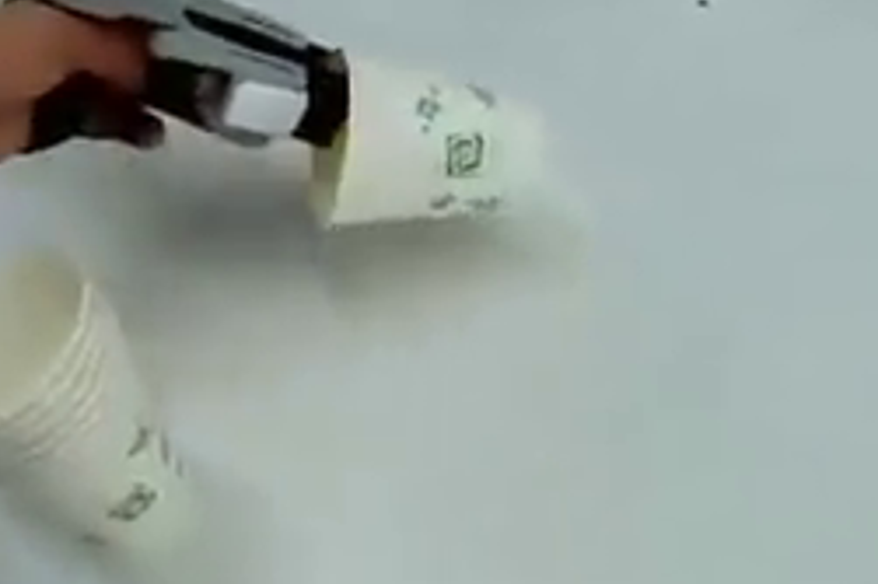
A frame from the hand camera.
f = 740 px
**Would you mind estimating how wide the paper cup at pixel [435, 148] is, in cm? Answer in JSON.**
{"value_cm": 5.9}

